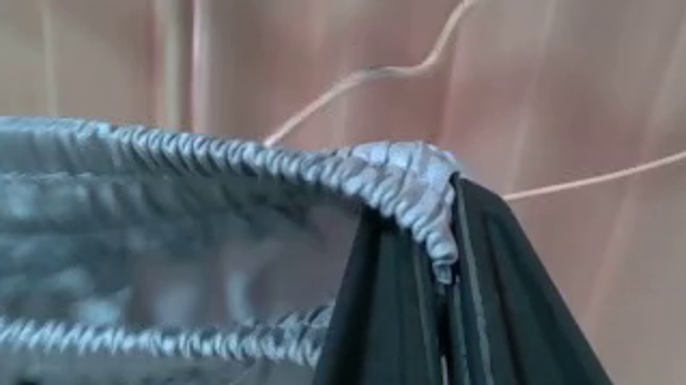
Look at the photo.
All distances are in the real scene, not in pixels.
Between the spot at pixel (646, 39) and the spot at pixel (641, 239), how far is it? Tell me briefly.
Answer: About 18.8 cm, straight-line.
Do you think the spot at pixel (405, 35) or the spot at pixel (646, 39) is closer to the camera? Tell me briefly.
Answer: The spot at pixel (646, 39) is closest.
Can you tell how far the spot at pixel (641, 239) is from the camera? Tell me briefly.
Answer: It's roughly 64.0 cm from the lens.
What's the distance to the spot at pixel (65, 93) from the camera position? Tell me briefly.
Answer: Roughly 88.5 cm from the viewpoint.
Where along the depth axis is the spot at pixel (665, 18), counting from the camera? Tell me briefly.
Answer: Roughly 56.0 cm from the viewpoint.
